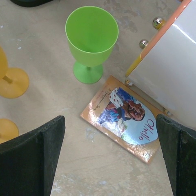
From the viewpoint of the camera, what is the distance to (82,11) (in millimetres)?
261

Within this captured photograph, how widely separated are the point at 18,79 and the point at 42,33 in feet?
0.441

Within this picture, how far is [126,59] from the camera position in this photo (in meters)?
0.428

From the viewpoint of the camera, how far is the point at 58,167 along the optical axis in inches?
14.07

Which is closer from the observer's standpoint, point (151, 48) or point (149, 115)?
point (151, 48)

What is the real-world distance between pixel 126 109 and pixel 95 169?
0.157m

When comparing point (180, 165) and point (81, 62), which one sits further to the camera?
point (81, 62)

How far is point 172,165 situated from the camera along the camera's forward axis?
10.6 cm

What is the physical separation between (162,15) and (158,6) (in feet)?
0.104

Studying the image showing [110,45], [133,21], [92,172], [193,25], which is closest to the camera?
[193,25]

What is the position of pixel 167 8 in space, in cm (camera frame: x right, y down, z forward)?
(21.5, -27.7, 47.8)

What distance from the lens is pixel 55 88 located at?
394 mm

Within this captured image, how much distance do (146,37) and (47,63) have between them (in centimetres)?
28.0

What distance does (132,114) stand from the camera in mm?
390

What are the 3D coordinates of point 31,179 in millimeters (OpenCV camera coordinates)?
(-37, 45, 90)

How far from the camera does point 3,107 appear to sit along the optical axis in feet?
1.230

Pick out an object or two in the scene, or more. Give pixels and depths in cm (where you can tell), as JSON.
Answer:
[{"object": "green glass", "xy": [92, 32]}, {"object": "book", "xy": [125, 116], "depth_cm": 38.7}]

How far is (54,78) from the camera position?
0.399 meters
